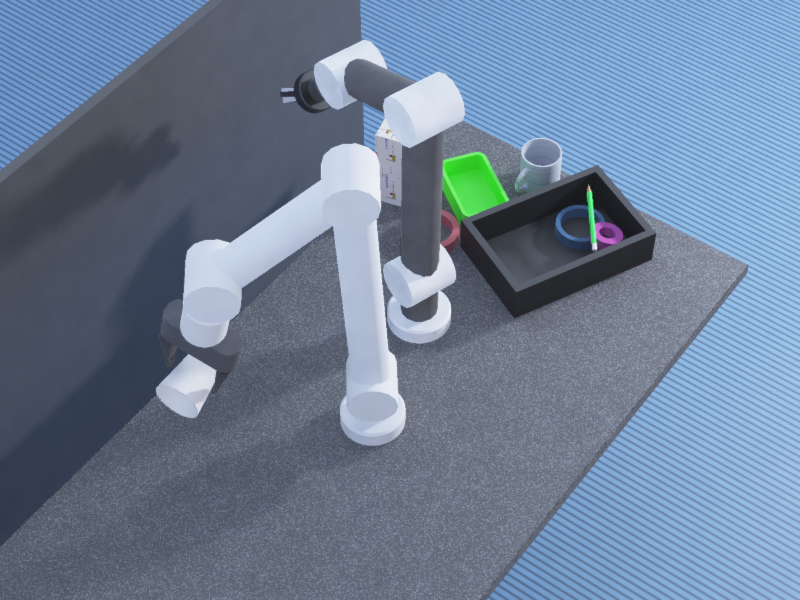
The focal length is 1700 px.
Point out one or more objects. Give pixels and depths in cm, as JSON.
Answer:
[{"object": "tray", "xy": [471, 185], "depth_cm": 331.7}]

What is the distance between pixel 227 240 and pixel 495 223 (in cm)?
57.1

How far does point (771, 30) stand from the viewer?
4725mm

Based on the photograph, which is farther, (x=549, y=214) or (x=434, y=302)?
(x=549, y=214)

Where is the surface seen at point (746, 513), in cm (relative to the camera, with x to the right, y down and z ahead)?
(75.6, 46.6, 371.6)

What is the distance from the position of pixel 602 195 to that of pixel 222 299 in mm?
991

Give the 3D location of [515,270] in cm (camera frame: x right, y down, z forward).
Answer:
(21.5, -5.5, 317.7)

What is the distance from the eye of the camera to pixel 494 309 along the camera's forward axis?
3120 millimetres

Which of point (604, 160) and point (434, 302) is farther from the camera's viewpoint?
point (604, 160)

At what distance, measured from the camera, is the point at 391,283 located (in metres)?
3.007

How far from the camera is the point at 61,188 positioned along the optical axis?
9.410 feet

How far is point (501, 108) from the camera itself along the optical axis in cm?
453.0

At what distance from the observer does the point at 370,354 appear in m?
2.766

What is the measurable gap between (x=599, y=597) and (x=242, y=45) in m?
1.381

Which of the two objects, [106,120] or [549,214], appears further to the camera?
[549,214]

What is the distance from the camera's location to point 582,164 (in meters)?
4.396

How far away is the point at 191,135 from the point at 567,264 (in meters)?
0.728

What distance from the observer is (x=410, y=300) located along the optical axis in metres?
2.971
